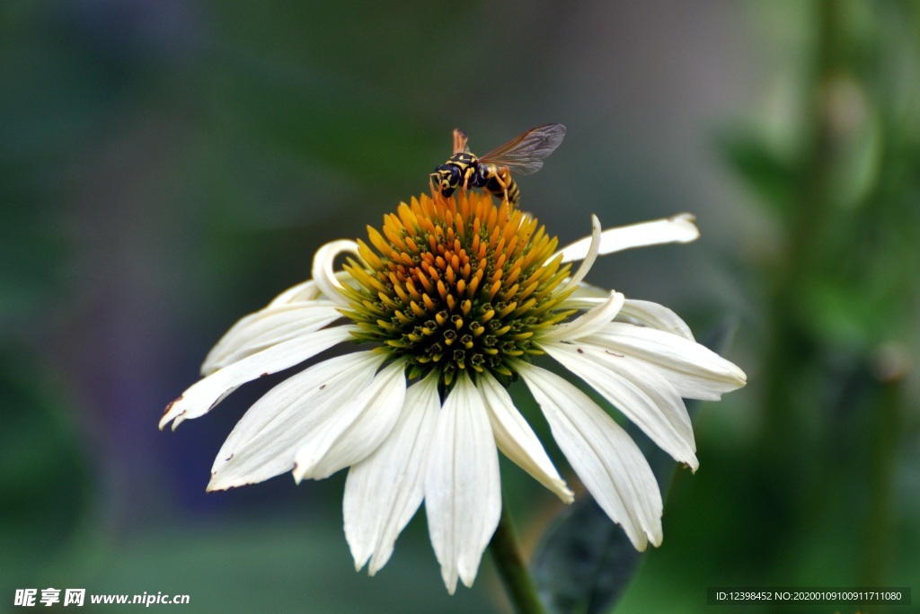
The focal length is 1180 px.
[INFO] viewer distance to the white petal seen at x=462, y=484 (metres): 0.145
[INFO] the white petal seen at x=462, y=484 span across (metres): 0.009
[INFO] the white coneflower seen at x=459, y=377 tip-to-tip length (metres): 0.076
[INFO] range to the white coneflower seen at x=459, y=377 (metres): 0.164
[INFO] Distance (the white coneflower seen at x=459, y=377, the white petal seen at x=462, y=484) (metres): 0.023
